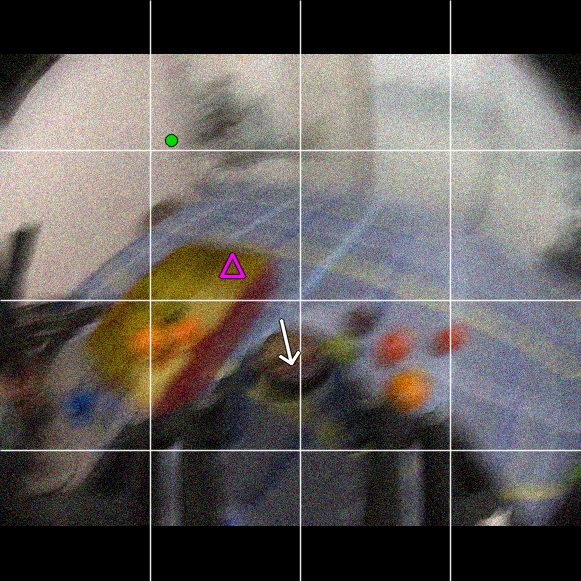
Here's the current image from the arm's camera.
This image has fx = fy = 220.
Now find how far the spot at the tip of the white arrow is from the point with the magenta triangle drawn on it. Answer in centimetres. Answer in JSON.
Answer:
{"result_cm": 25.8}
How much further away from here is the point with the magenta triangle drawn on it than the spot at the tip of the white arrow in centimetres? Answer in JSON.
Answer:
{"result_cm": 22.9}
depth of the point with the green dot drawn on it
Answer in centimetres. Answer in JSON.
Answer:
{"result_cm": 126.9}
